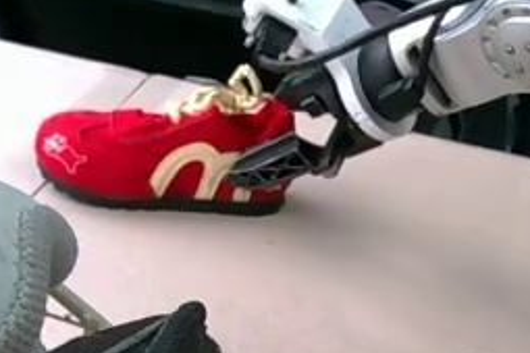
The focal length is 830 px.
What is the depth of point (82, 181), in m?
0.49
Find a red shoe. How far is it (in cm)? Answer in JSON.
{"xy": [131, 158], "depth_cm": 48.4}
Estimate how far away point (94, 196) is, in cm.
49.1
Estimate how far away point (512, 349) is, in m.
0.47
